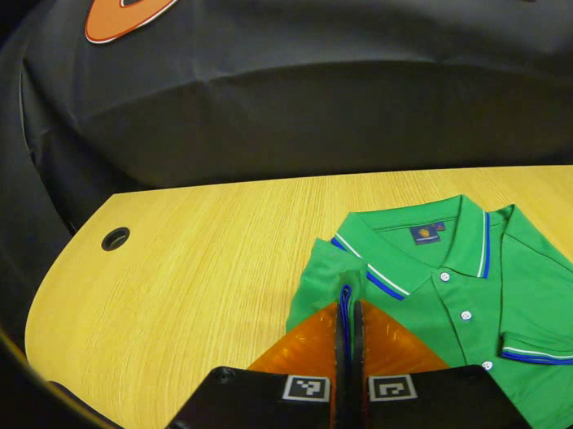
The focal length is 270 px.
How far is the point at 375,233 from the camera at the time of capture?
233 millimetres

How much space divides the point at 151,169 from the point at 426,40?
480 mm

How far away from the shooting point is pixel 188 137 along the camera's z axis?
0.368 meters

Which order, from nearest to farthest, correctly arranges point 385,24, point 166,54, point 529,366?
1. point 529,366
2. point 385,24
3. point 166,54

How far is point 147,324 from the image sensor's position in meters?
0.197

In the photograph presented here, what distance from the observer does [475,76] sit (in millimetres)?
223

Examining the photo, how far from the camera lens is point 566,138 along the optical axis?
22.4 cm

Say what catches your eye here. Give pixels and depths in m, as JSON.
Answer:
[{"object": "wooden table", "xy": [198, 287], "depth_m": 0.229}, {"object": "green polo shirt", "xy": [474, 295], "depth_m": 0.151}]

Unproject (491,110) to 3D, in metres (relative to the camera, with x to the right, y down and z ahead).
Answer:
(0.275, -0.166, 0.250)

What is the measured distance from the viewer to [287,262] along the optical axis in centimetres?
23.5

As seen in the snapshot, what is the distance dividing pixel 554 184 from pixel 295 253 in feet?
1.303

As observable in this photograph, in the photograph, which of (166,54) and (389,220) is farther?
(166,54)

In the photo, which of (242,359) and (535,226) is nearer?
(242,359)

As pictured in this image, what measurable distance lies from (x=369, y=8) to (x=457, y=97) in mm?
176

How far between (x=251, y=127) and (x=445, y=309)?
0.330 metres

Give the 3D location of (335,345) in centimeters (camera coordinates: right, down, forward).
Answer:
(1.8, 6.5, 9.8)

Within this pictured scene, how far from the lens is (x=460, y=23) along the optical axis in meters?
0.180

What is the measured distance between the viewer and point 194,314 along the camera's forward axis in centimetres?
20.2
